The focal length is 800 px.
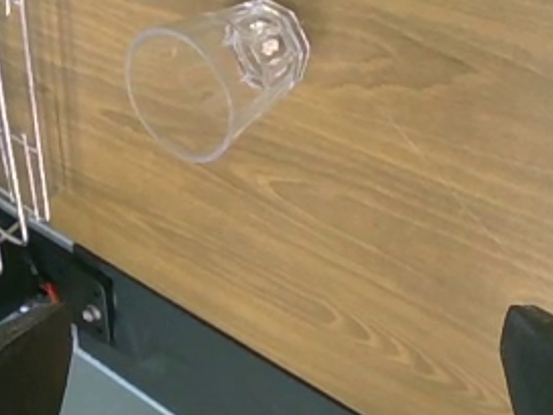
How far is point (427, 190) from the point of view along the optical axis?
1.264 feet

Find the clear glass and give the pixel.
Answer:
(214, 76)

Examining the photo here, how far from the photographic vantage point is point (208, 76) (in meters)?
0.425

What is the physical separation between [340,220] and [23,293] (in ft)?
1.023

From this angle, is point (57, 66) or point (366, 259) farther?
point (57, 66)

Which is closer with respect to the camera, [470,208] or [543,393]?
[543,393]

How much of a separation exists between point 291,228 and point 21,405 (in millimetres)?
341

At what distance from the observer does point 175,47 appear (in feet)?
1.416

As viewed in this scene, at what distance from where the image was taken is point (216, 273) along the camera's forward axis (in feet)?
1.721

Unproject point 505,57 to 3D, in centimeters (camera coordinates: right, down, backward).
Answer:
(9.5, -6.2, -32.7)

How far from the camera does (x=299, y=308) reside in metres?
0.488

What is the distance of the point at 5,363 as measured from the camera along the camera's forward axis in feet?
0.375

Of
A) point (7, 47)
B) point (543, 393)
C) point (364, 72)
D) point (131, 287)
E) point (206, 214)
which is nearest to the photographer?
point (543, 393)

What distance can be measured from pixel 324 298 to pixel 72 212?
0.227m

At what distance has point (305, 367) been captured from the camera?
51.5 centimetres

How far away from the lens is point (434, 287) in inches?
16.27

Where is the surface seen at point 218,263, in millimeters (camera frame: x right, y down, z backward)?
(-37, 36, -518)

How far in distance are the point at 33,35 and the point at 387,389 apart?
1.047ft
